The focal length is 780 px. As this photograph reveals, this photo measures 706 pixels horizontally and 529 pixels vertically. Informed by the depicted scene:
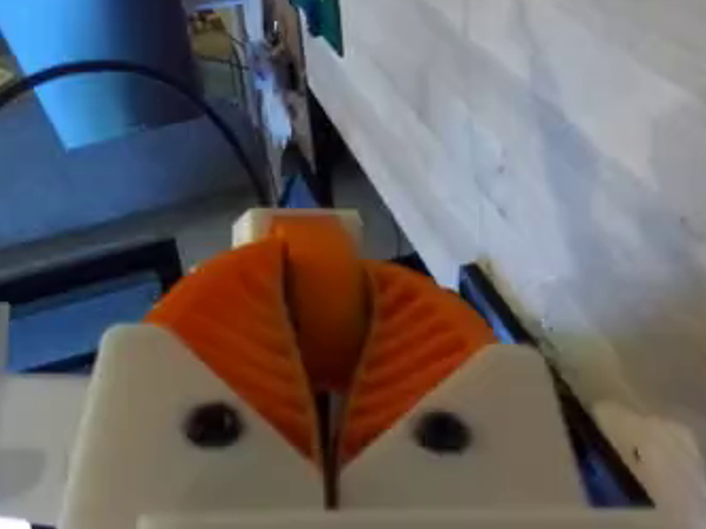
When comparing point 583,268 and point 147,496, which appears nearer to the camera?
point 147,496

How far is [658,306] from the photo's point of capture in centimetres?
32.6

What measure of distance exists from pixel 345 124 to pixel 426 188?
0.23 m

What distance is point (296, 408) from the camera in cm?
15.0

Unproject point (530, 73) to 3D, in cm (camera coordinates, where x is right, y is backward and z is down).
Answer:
(8.6, -38.0, -9.4)

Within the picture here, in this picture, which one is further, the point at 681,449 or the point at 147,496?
the point at 681,449

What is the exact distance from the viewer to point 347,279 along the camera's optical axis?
0.585 ft

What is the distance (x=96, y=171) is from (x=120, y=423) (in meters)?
2.95

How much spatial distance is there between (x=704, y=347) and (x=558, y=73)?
135mm

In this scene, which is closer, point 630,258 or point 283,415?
point 283,415

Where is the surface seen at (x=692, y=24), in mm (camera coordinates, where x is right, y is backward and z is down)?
(114, -263, -81)

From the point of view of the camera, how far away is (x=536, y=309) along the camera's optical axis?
0.45 meters

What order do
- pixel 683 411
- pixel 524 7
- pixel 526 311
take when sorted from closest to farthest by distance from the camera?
pixel 683 411 → pixel 524 7 → pixel 526 311

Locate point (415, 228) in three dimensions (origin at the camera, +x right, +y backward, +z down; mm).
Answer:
(50, -637, -30)

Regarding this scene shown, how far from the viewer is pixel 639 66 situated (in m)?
0.30

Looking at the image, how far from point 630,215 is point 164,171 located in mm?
2810

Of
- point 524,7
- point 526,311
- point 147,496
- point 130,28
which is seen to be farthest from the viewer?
point 130,28

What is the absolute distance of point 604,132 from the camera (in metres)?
0.33

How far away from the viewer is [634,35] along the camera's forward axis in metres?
0.29

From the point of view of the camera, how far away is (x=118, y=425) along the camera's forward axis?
0.448 feet

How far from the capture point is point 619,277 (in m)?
0.35

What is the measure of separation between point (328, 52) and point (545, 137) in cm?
43.6

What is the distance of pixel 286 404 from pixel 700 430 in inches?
9.10
